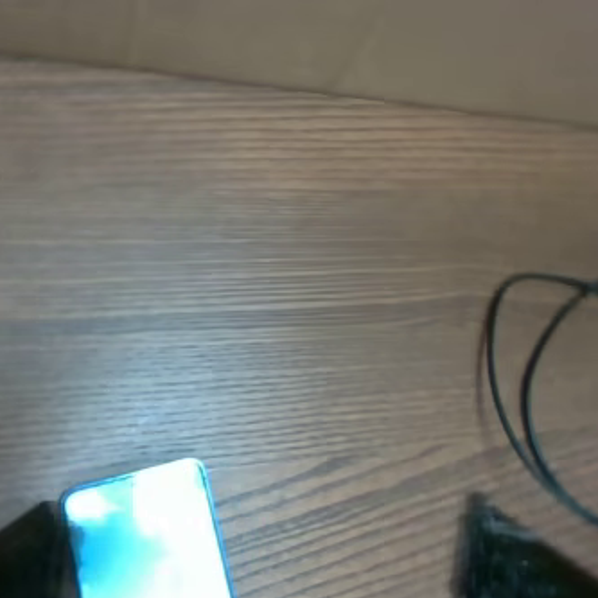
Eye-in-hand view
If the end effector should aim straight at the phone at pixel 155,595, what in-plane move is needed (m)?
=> Left: 0.058 m and down: 0.181 m.
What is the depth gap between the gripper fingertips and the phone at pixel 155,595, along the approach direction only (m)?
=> 0.134 m.
